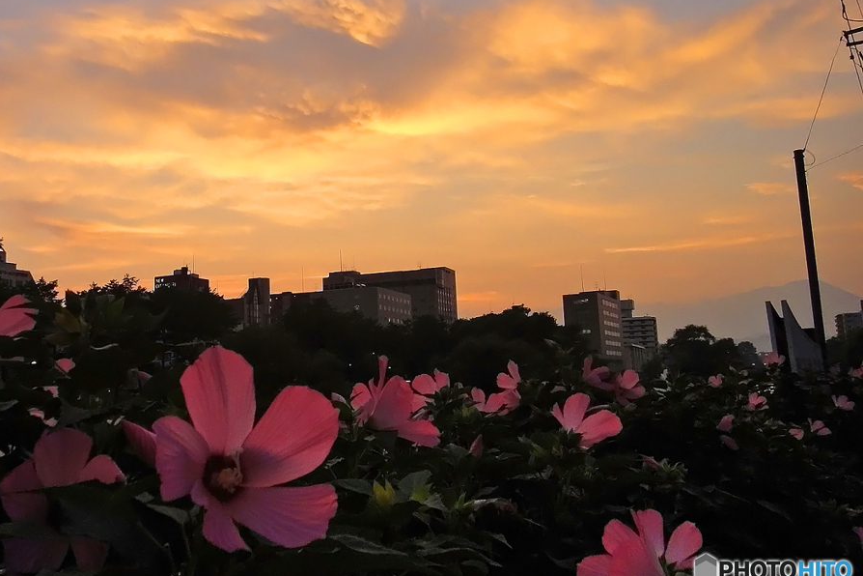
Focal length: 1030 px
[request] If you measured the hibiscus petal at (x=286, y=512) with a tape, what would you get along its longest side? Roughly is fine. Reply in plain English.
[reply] About 11 centimetres, I think.
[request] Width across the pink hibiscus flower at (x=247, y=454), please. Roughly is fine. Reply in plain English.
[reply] Around 19 centimetres, I'd say.
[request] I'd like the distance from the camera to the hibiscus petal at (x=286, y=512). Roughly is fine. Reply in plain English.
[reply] Somewhere near 94 centimetres.
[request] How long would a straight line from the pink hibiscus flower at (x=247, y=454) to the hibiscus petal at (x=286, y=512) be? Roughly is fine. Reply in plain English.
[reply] About 6 centimetres.
